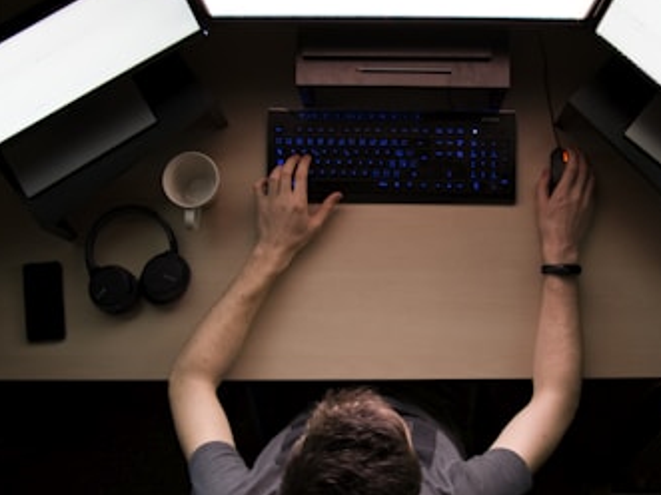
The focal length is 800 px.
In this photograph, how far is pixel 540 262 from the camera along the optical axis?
1.34m

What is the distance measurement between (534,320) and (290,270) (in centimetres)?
42

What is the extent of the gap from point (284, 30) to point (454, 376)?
69cm

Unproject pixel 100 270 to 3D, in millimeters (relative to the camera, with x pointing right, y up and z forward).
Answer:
(-378, -39, 1361)

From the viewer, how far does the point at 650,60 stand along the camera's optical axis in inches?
47.7

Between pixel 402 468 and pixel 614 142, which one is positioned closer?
pixel 402 468

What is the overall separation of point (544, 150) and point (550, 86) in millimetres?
118

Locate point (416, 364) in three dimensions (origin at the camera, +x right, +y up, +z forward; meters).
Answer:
(0.14, -0.20, 1.32)

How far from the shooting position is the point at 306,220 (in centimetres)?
134

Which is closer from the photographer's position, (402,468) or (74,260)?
(402,468)

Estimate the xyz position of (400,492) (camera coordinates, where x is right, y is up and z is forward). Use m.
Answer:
(0.09, -0.31, 0.99)

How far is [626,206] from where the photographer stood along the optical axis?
1.35m

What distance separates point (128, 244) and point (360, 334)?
427mm

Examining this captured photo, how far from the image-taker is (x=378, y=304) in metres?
1.35

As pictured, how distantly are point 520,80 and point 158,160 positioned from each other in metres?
0.65

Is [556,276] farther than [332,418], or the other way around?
[556,276]

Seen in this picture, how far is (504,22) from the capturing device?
4.12 ft

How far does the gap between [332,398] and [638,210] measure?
0.64 m

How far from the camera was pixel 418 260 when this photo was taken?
136 cm

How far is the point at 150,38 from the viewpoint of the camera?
1290mm

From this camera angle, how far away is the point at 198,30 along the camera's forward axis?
1.32 m
